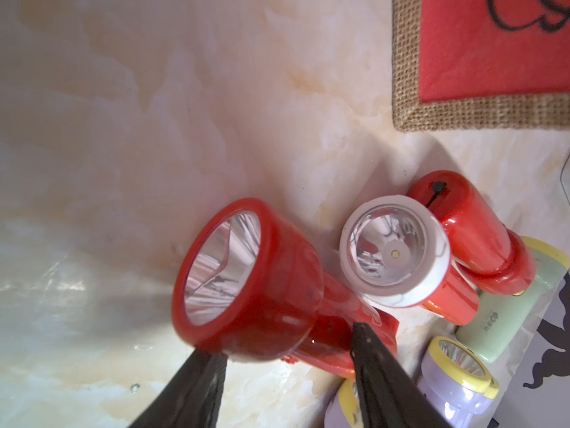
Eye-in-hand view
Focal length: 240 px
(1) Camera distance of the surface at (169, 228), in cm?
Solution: 8.8 cm.
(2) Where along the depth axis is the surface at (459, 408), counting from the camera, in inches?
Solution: 8.0 in.
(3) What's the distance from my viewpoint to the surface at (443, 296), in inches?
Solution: 5.3 in.
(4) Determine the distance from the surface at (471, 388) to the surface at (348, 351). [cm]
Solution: 17.4 cm.
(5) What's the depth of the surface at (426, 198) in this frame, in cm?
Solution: 13.7 cm.
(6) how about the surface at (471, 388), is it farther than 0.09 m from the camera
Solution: Yes.
